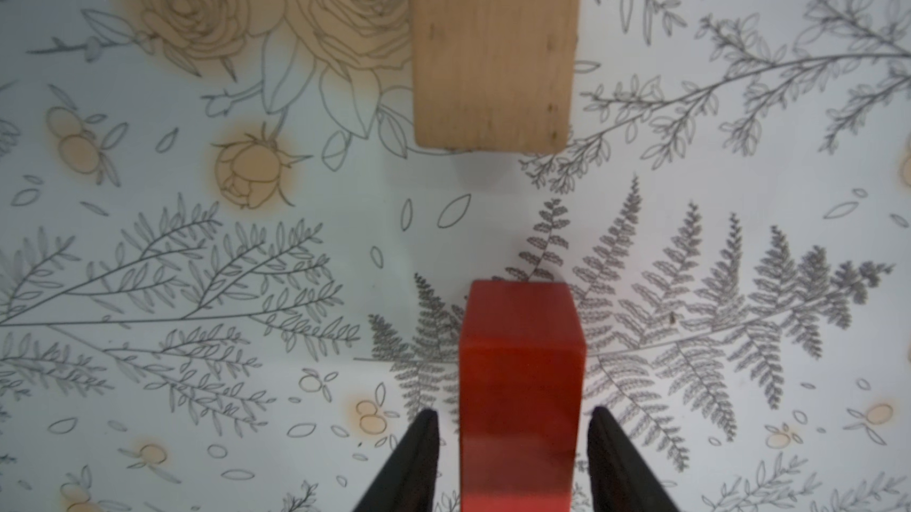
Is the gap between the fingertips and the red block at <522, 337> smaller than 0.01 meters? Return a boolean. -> false
